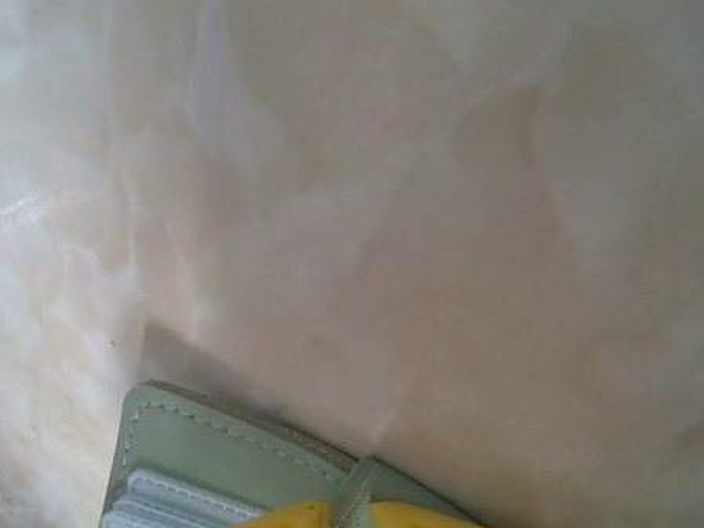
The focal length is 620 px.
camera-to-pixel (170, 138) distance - 8 cm
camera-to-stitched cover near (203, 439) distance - 10 cm
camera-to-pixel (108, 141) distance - 9 cm
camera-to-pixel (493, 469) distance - 8 cm
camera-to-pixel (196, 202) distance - 8 cm
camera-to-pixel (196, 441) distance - 10 cm
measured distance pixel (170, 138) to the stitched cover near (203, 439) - 5 cm
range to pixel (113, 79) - 8 cm
